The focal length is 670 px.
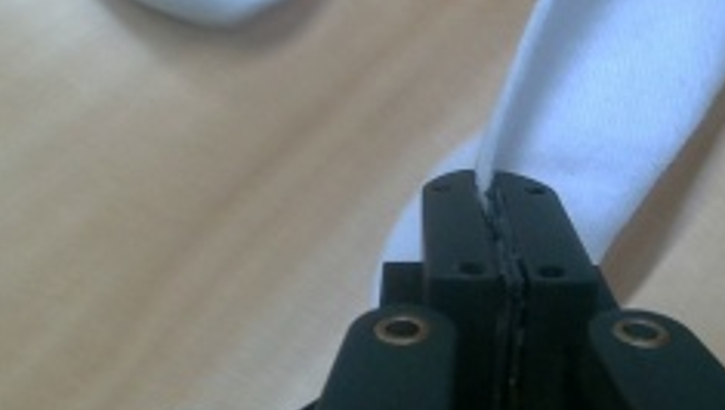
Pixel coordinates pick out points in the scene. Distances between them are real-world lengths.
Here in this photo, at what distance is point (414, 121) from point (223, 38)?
0.06 m

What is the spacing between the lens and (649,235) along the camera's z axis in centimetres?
13.3

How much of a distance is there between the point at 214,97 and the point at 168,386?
0.07 meters

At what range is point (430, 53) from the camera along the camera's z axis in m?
0.17

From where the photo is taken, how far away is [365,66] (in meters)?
0.17

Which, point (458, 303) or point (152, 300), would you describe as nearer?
point (458, 303)

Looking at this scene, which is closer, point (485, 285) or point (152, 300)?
point (485, 285)

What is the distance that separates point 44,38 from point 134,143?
48mm

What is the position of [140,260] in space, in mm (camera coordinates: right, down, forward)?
(-48, 13, 154)

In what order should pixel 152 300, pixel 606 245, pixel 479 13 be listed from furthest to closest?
pixel 479 13
pixel 152 300
pixel 606 245

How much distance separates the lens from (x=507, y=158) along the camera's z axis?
0.13 meters

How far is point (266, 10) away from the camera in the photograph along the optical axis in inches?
7.25

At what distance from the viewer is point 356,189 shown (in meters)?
0.15

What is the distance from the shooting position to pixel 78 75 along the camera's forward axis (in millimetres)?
184

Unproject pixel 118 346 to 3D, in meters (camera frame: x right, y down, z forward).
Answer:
(-0.050, 0.030, 0.144)

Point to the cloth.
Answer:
(646, 47)

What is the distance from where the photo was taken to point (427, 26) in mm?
172

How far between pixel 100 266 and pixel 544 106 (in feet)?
0.34
